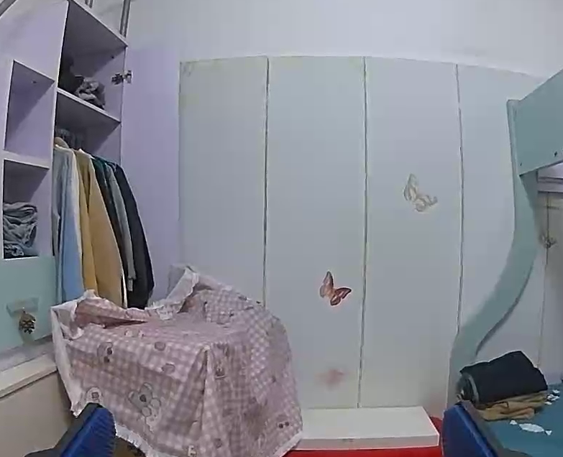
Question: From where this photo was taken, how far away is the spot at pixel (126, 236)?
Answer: Depth: 157.0 centimetres.

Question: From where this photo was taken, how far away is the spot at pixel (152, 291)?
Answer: Depth: 172.1 centimetres.

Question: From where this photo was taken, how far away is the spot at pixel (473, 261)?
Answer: Depth: 170.4 centimetres.

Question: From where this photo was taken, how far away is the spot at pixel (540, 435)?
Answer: Depth: 120.6 centimetres.

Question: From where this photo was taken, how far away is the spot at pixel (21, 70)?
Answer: Depth: 112.5 centimetres.

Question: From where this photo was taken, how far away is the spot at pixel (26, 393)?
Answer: Depth: 91.9 centimetres.

